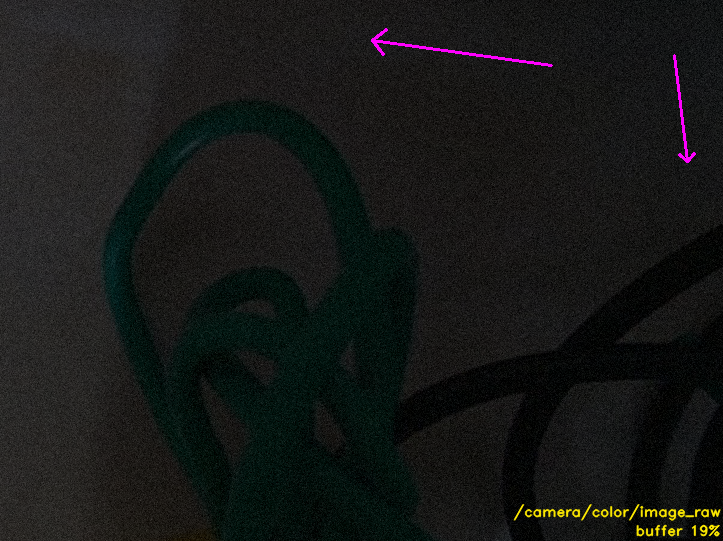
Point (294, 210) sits 10.3cm from the camera.
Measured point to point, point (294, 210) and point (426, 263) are 1.6cm apart.
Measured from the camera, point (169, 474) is 9.6cm away.
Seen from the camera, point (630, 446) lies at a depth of 10.6cm.
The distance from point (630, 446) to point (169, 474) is 5.0cm.
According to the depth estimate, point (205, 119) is 9.4cm from the camera.
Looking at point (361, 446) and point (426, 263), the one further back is point (426, 263).
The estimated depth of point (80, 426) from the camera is 9.5cm.
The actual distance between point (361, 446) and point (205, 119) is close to 4.1cm.
